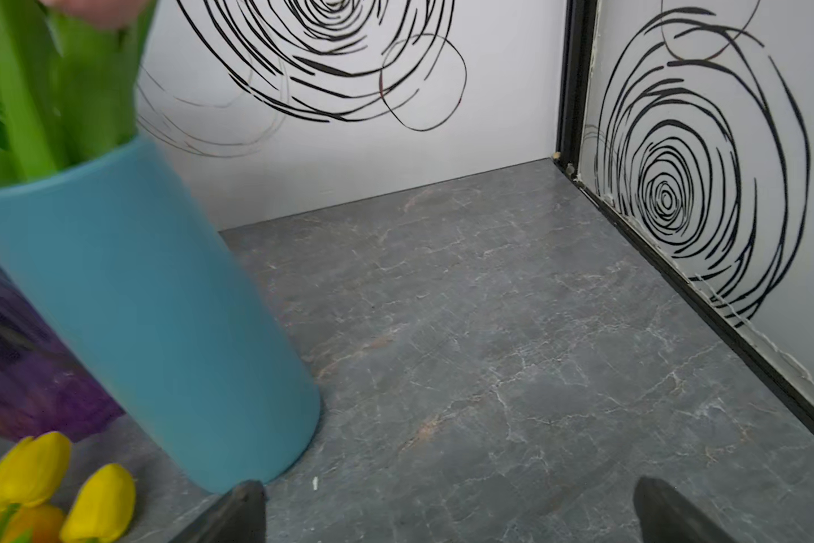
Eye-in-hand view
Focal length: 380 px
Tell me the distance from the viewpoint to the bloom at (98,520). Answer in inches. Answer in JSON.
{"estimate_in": 9.6}
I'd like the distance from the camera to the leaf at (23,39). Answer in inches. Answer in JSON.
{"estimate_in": 4.8}
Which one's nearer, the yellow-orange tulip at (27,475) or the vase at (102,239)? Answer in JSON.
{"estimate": "vase"}
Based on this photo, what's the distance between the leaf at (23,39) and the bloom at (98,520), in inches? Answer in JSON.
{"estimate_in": 10.4}
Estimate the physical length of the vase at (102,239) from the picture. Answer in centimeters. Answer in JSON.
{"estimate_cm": 20.1}
